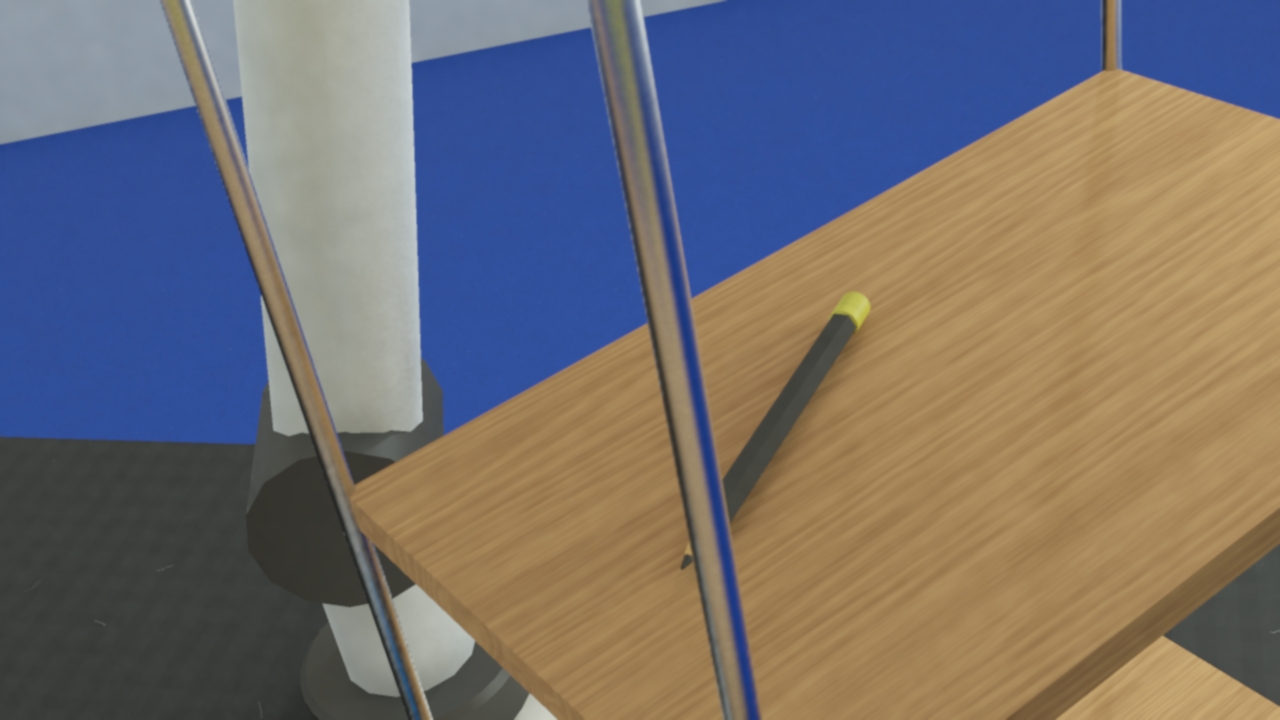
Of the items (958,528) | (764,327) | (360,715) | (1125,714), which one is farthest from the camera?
(360,715)

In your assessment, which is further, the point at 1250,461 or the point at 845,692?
the point at 1250,461

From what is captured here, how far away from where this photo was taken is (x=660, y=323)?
0.933 feet

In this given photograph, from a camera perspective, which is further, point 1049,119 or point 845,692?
point 1049,119

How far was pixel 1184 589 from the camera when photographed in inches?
17.42

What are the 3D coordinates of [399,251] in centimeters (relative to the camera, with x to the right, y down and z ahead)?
(-10.8, -4.9, 73.4)

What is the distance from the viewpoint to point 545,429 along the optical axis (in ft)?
1.78

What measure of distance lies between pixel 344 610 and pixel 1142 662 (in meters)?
0.41

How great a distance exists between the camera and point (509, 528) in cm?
50.4

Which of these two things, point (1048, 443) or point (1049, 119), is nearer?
point (1048, 443)

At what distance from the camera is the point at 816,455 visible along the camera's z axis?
0.51 m

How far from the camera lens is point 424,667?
33.75 inches

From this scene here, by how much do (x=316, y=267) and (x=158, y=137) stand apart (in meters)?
2.93

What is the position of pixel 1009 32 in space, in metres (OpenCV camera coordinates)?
(0.728, -0.646, 3.229)

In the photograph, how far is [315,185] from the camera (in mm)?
697

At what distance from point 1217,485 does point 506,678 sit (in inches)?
18.97

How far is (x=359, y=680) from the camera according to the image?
2.856ft

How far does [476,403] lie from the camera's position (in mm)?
2477

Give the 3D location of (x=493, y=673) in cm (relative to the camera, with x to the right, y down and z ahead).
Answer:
(-7.8, 16.6, 86.7)

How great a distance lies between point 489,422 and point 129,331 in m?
2.42

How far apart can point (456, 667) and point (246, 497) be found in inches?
11.20

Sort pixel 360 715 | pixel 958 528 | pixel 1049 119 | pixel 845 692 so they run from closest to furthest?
pixel 845 692, pixel 958 528, pixel 1049 119, pixel 360 715

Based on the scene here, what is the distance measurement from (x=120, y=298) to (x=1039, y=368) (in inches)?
103.22
